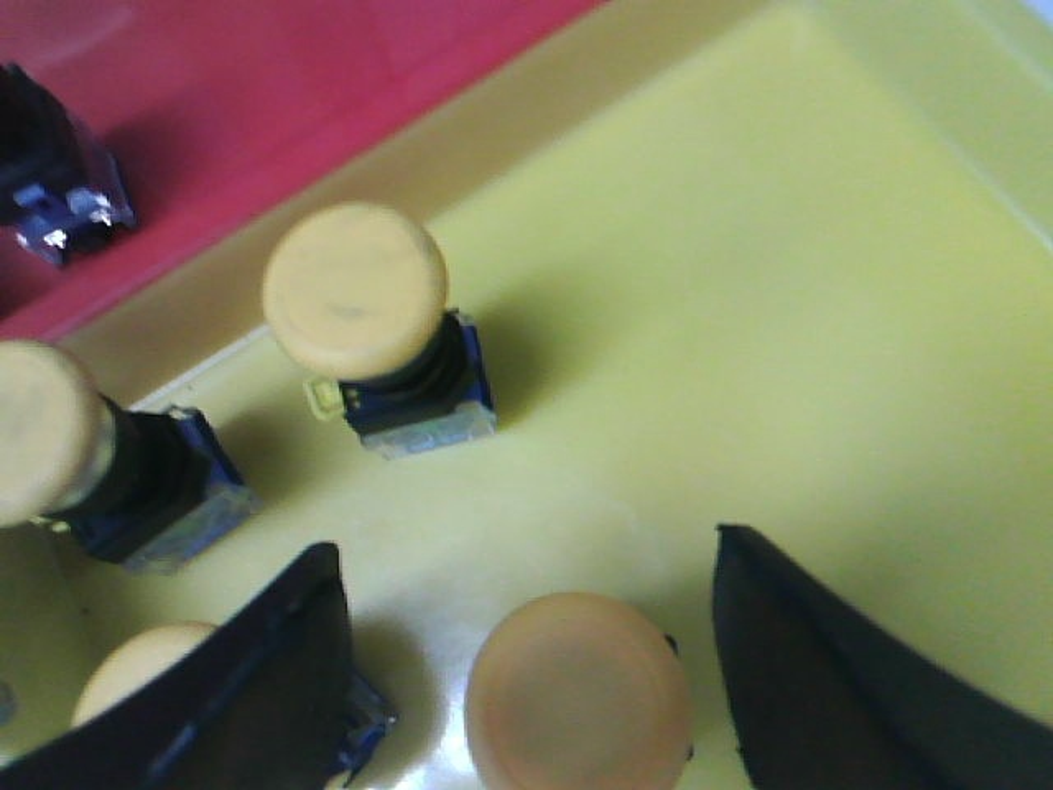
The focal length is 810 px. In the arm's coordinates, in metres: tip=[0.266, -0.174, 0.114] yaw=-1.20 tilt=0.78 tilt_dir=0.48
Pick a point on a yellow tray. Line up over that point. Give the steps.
Yellow tray: at (741, 231)
Spot straight below the gripper: (560, 625)
Offset right in the picture ≈ 0.053 m
Offset up in the picture ≈ 0.120 m
Picture right, in the arm's axes = (cos(yaw), sin(yaw)) = (cos(-1.20), sin(-1.20)) = (0.362, -0.932)
Picture up, in the arm's axes = (-sin(yaw), cos(yaw)) = (0.932, 0.362)
Move = offset right · picture right + offset up · picture up = 0.053 · (0.362, -0.932) + 0.120 · (0.932, 0.362) = (0.131, -0.006) m
Target = tip + move = (0.266, -0.174) + (0.131, -0.006) = (0.397, -0.180) m
Distance to move = √(0.131² + (-0.006)²) = 0.131 m
Lined up to begin with (within 0.02 m)? 0.131 ≥ 0.02, so no
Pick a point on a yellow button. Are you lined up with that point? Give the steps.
Yellow button: at (356, 275)
Spot straight below the gripper: (560, 625)
Offset right in the picture ≈ -0.039 m
Offset up in the picture ≈ 0.070 m
Picture right, in the arm's axes = (cos(yaw), sin(yaw)) = (cos(-1.20), sin(-1.20)) = (0.362, -0.932)
Picture up, in the arm's axes = (-sin(yaw), cos(yaw)) = (0.932, 0.362)
Move = offset right · picture right + offset up · picture up = -0.039 · (0.362, -0.932) + 0.070 · (0.932, 0.362) = (0.051, 0.062) m
Target = tip + move = (0.266, -0.174) + (0.051, 0.062) = (0.317, -0.112) m
Distance to move = √(0.051² + 0.062²) = 0.080 m
Lined up (within 0.02 m)? 0.080 ≥ 0.02, so no
